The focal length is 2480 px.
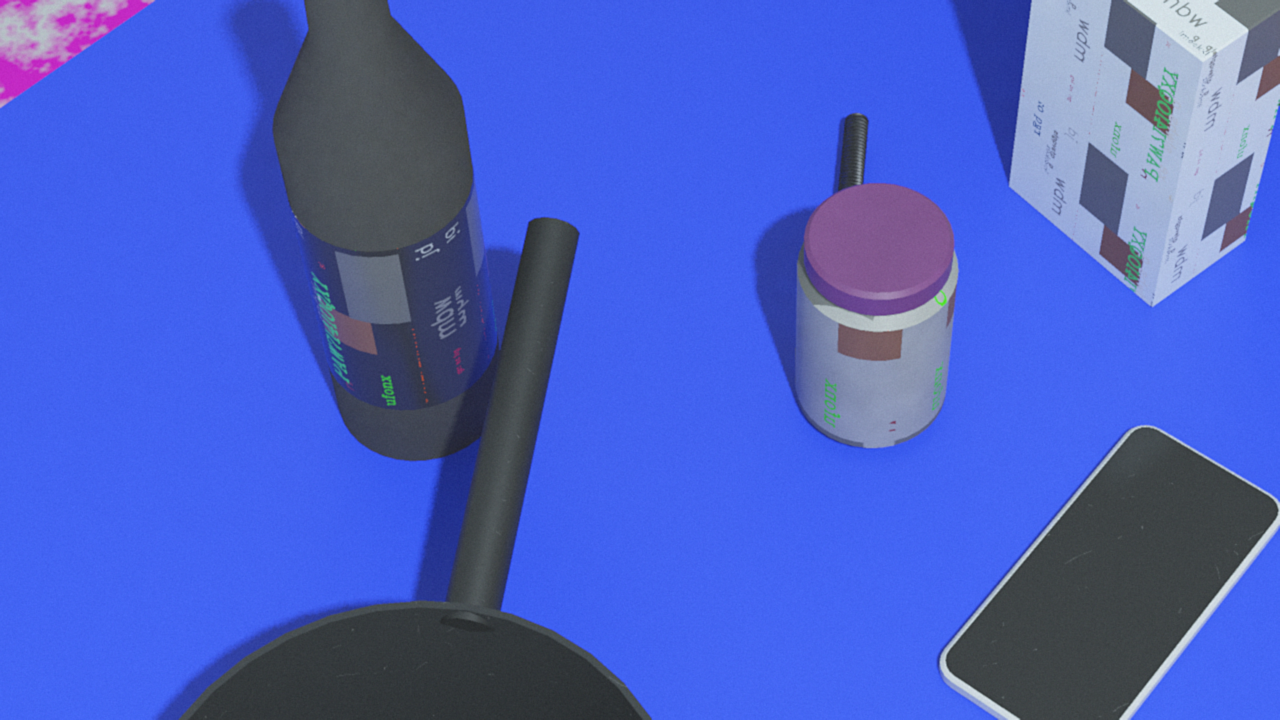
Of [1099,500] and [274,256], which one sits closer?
[1099,500]

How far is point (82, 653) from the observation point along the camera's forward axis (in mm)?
1056

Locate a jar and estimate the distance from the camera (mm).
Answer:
(874, 314), 1019 mm

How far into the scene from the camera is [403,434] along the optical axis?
1.089 m

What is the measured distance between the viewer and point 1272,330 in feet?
3.706

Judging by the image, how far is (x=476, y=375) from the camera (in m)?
1.079

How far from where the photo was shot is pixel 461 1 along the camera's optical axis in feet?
4.175

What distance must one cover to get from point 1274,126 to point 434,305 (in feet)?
1.442

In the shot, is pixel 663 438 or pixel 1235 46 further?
pixel 663 438

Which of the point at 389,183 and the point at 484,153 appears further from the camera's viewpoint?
the point at 484,153

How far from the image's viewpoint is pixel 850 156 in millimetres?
1178

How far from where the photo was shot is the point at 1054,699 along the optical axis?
1.015m

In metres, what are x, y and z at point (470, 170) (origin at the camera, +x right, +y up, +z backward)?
(-0.068, 0.076, -0.998)

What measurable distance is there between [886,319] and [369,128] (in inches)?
9.08

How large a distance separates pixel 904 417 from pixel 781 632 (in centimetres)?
11.0

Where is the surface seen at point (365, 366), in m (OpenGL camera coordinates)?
(-0.116, -0.003, -1.053)

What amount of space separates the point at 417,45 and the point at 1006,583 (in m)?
0.335

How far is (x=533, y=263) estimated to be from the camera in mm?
989
